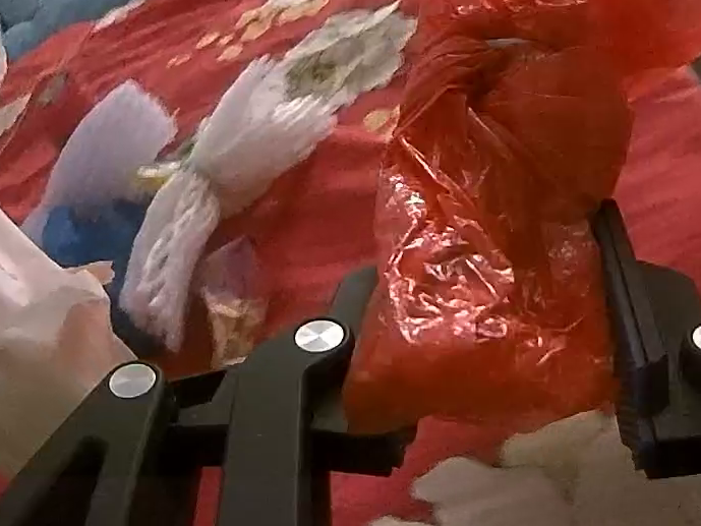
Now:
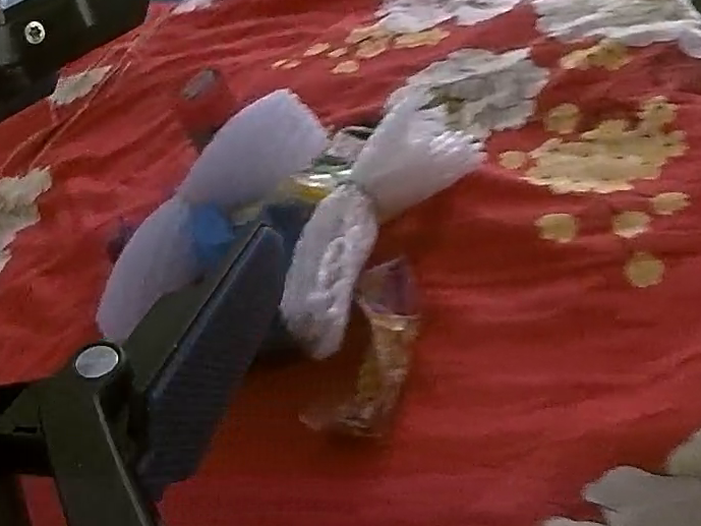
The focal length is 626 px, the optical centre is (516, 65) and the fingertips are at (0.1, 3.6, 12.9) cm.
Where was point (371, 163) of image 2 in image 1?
[210, 143]
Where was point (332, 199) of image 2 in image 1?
[167, 187]
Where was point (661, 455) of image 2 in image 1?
[497, 443]
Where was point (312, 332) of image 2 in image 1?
[157, 325]
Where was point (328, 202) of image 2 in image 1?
[163, 191]
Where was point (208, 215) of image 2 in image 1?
[59, 218]
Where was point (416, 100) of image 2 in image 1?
[257, 72]
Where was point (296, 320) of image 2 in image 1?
[138, 315]
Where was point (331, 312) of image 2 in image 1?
[154, 303]
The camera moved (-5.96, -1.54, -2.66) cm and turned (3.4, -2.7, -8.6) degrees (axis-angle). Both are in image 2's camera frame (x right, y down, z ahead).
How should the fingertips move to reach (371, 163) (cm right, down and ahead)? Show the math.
Match in image 1: (210, 143)
Lens distortion: too large to triangulate
Depth by eye ≈ 27.8 cm
Right of the camera ≈ -6.6 cm
Down from the camera ≈ 4.5 cm
Offset = (right, down, depth) - fingertips = (-6.6, 4.5, 27.8) - (0.1, 3.6, 12.9) = (-6.7, 0.9, 14.9) cm
Would closing now pinch that exact spot? no
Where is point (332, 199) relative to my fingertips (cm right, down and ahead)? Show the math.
Match in image 1: (167, 187)
Lens distortion: too large to triangulate
Depth by eye ≈ 25.3 cm
Right of the camera ≈ -7.8 cm
Down from the camera ≈ 5.7 cm
Offset = (right, down, depth) - fingertips = (-7.8, 5.7, 25.3) - (0.1, 3.6, 12.9) = (-7.9, 2.1, 12.4) cm
Would closing now pinch that exact spot? no
